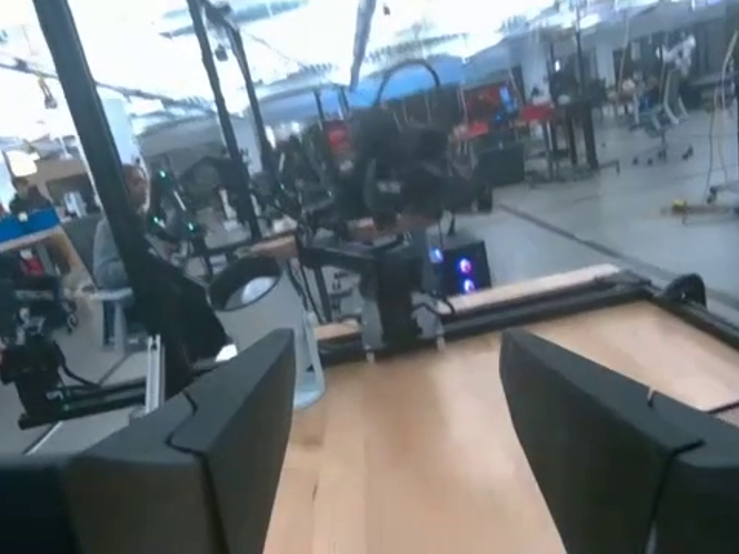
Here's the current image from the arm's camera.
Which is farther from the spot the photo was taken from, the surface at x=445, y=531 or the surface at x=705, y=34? The surface at x=705, y=34.
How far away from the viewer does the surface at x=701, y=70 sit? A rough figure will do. 417cm.
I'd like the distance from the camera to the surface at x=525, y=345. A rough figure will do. 10cm.
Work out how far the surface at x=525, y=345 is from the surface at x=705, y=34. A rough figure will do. 517cm.
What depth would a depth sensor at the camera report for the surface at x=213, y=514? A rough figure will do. 6cm.
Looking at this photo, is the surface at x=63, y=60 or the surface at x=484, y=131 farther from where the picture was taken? The surface at x=484, y=131.
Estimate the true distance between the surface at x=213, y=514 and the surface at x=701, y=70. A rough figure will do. 523cm.
